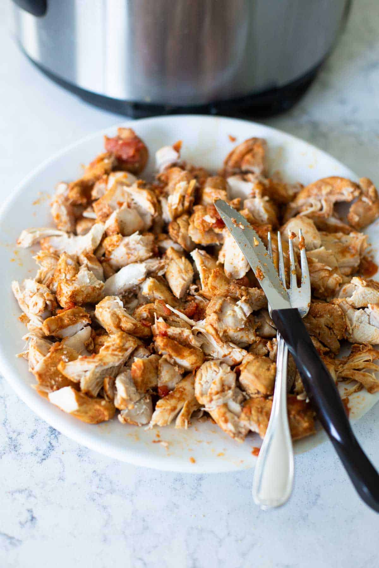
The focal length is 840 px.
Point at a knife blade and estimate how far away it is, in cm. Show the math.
Position in the image: (255, 255)
Edge pixels: (221, 199), (287, 308)
Span in the image = sqrt((287 - 221)^2 + (308 - 199)^2) = 127 px
True span: about 8.7 cm
Depth = focal length * true span / span in the image = 840 * 8.7 / 127 = 57.5 cm
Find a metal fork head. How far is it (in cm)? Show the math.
Position in the image: (294, 289)
Edge pixels: (279, 232), (305, 315)
Span in the image = sqrt((305 - 279)^2 + (315 - 232)^2) = 87 px
True span: about 5.8 cm
Depth = focal length * true span / span in the image = 840 * 5.8 / 87 = 56.0 cm
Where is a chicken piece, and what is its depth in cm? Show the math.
Position in the image: (100, 363)
Edge pixels: (73, 381), (136, 338)
Span in the image = sqrt((136 - 73)^2 + (381 - 338)^2) = 76 px
True span: about 4.9 cm
Depth = focal length * true span / span in the image = 840 * 4.9 / 76 = 54.2 cm
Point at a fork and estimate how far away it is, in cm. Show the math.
Position in the image: (277, 428)
Edge pixels: (270, 506), (300, 229)
Span in the image = sqrt((300 - 270)^2 + (506 - 229)^2) = 279 px
True span: about 16.5 cm
Depth = focal length * true span / span in the image = 840 * 16.5 / 279 = 49.7 cm
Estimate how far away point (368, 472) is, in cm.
46.9
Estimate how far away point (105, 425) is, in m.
0.527
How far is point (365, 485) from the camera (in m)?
0.464
